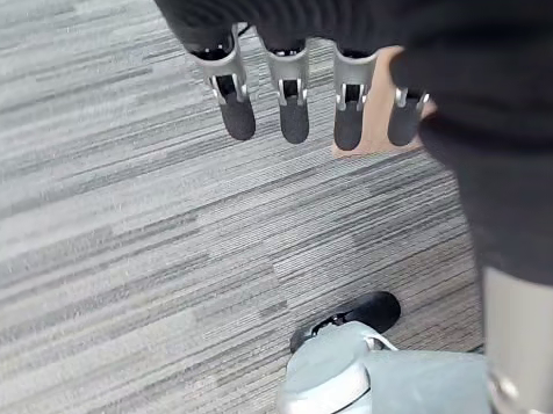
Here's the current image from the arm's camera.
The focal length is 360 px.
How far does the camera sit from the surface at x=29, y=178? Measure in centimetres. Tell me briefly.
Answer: The surface at x=29, y=178 is at a depth of 56.7 centimetres.
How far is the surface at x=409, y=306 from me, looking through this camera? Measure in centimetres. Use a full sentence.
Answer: Measured from the camera, the surface at x=409, y=306 is 50.9 centimetres away.
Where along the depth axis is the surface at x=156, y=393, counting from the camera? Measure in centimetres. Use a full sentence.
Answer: Seen from the camera, the surface at x=156, y=393 lies at a depth of 48.0 centimetres.
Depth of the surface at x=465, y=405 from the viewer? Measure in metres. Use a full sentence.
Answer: The distance between the lens and the surface at x=465, y=405 is 0.149 metres.
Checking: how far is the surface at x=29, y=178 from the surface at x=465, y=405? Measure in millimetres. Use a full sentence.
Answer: The direct distance between the surface at x=29, y=178 and the surface at x=465, y=405 works out to 621 millimetres.
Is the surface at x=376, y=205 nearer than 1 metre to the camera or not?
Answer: yep
